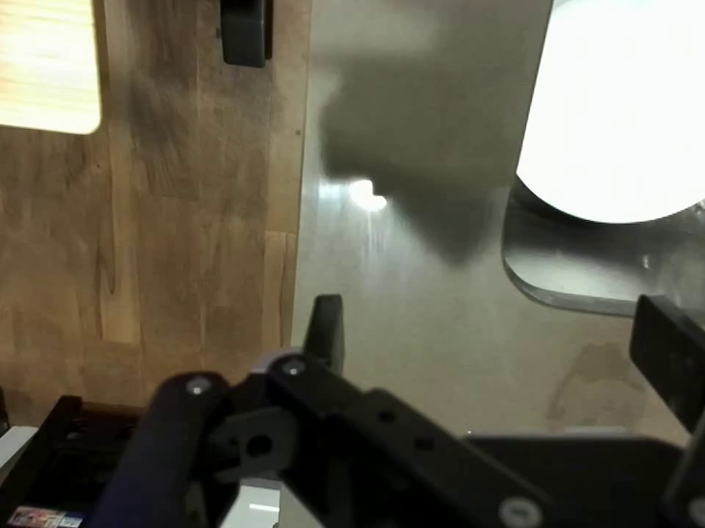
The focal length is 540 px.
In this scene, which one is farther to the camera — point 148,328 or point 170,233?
point 148,328

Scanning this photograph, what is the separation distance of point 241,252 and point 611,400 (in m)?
1.052

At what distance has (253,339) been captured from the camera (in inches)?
51.80

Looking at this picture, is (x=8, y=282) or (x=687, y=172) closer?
(x=687, y=172)

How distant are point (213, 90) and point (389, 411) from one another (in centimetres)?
112.7

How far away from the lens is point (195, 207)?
121.1 centimetres

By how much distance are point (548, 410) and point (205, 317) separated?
1.131 meters

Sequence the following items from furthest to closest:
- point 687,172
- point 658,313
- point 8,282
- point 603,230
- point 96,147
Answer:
1. point 8,282
2. point 96,147
3. point 603,230
4. point 687,172
5. point 658,313

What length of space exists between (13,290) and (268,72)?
31.90 inches

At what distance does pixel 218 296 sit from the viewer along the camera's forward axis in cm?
128.3

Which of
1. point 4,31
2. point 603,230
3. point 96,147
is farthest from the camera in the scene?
point 96,147

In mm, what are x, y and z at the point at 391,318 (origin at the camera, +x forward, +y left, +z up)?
(260, -19, -27)

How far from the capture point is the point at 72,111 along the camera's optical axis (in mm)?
441

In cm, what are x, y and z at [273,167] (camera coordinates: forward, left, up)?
(116.3, 16.7, 20.6)

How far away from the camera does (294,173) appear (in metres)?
1.165

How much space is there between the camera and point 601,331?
25.0 centimetres

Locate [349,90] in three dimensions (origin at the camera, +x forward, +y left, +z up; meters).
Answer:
(0.222, 0.001, 0.071)

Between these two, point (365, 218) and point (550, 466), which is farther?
point (365, 218)

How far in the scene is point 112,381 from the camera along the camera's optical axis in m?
1.402

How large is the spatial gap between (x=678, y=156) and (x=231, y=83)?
0.945 m

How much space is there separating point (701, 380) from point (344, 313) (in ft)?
0.539

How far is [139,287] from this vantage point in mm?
1296

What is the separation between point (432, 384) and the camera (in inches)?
10.70
